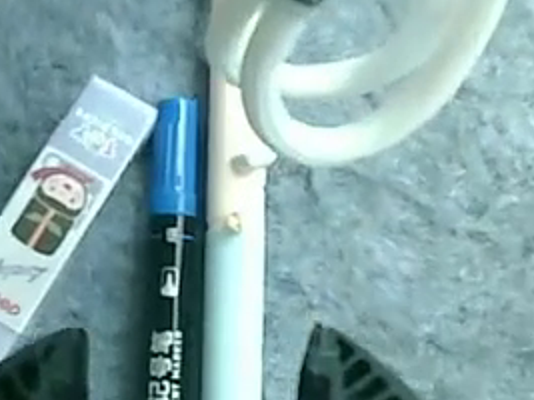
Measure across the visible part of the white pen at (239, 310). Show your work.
True span: about 1.2 cm
Endpoints: (204, 309), (262, 311)
Apparent span = sqrt((262 - 204)^2 + (311 - 309)^2) = 58 px
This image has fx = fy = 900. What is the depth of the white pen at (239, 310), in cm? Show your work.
Distance = focal length * true span / apparent span = 900 * 1.2 / 58 = 18.6 cm
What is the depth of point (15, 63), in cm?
19.6
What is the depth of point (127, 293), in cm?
18.9
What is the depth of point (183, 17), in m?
0.202
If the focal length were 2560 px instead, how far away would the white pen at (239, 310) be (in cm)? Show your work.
Distance = focal length * true span / apparent span = 2560 * 1.2 / 58 = 53.0 cm
